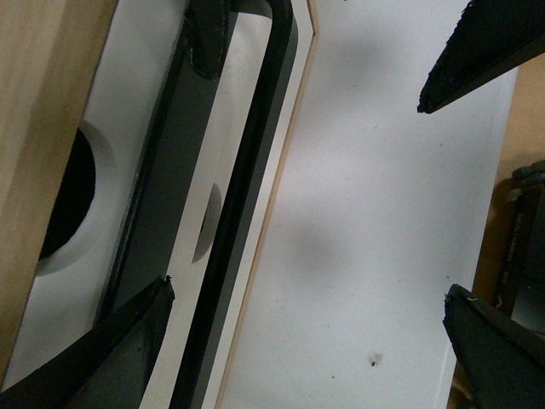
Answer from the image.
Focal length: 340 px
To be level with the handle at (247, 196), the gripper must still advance 2.2 cm.
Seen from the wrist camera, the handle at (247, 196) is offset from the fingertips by 1.7 cm to the left.
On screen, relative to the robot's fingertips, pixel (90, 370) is lower.
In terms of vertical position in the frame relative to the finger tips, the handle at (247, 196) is further up.
